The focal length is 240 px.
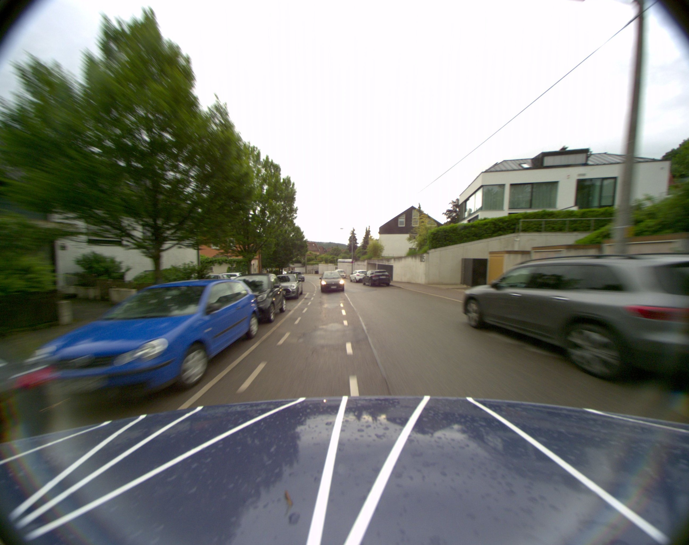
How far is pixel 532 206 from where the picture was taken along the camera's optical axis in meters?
24.3

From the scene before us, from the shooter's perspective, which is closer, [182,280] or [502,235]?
[182,280]

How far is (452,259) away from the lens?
1982 cm

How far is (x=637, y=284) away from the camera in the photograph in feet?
9.77

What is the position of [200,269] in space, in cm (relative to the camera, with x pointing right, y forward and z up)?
(-948, 1580, 34)

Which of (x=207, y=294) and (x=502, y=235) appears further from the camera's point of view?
(x=502, y=235)

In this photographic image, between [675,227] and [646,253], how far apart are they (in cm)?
650

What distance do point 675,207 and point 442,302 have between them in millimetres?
11213

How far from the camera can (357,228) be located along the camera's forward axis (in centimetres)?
7965

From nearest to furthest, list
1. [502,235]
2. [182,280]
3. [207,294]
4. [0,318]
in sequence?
[207,294] → [0,318] → [182,280] → [502,235]

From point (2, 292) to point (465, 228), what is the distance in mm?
23123

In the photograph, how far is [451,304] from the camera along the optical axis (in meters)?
10.8

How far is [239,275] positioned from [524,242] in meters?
25.0

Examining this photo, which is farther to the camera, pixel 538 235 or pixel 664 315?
pixel 538 235

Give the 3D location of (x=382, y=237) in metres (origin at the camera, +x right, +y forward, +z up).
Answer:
(7.09, 46.29, 7.27)

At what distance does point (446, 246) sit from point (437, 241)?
2.76 ft

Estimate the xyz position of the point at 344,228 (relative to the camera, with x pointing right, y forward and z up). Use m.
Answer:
(-0.22, 43.42, 8.29)

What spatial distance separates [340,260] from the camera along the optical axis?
54.4 metres

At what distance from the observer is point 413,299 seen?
12872mm

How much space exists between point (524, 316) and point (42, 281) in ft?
40.6

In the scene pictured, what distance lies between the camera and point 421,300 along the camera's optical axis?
1214cm

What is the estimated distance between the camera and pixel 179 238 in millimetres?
7784

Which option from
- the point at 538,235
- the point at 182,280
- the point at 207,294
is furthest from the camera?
the point at 538,235
